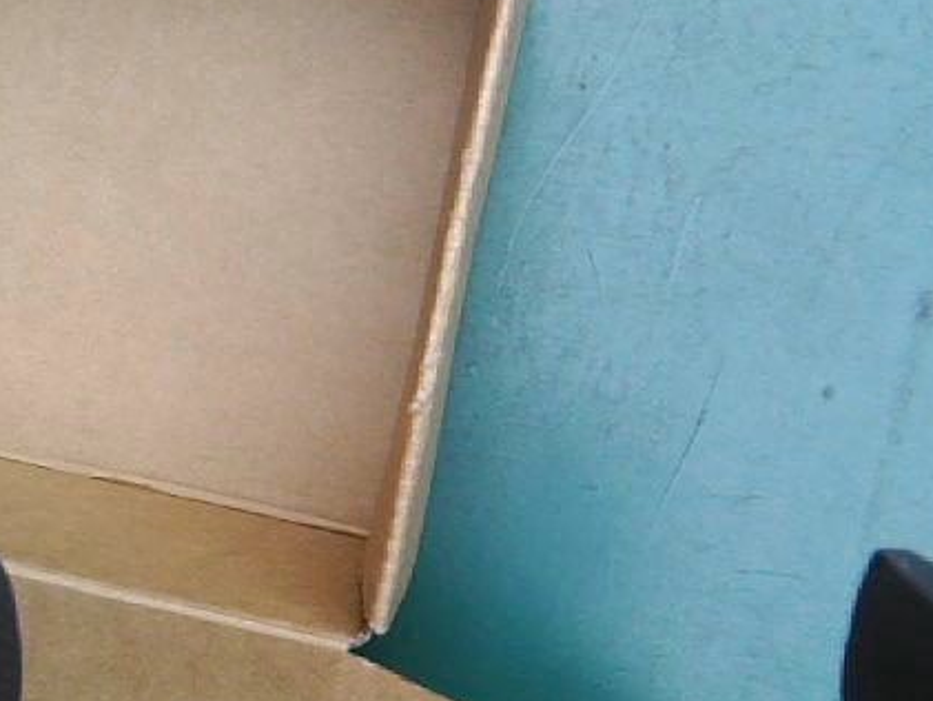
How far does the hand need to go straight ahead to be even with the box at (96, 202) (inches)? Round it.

9

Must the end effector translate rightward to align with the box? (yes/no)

no

